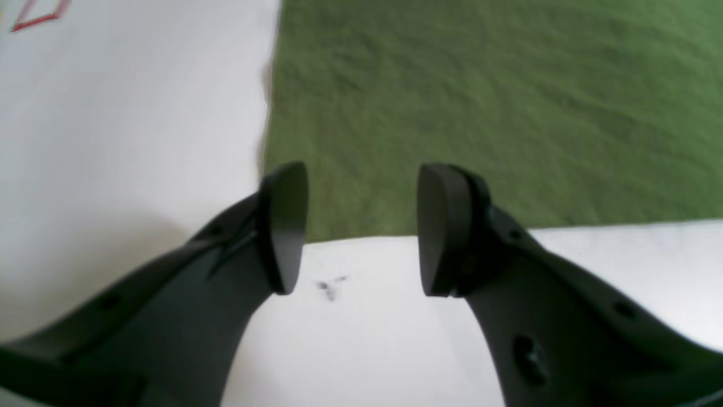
Does the gap between the lens and the T-shirt near (497,107) exceed 6.7 in? yes
How far away does the bare bench near (114,141) sit from the point where this was shot? I need it in inches. No need to be exact. roughly 9 in
Quick sanity check: pixel (304,104) more than 16 in out from the camera? no
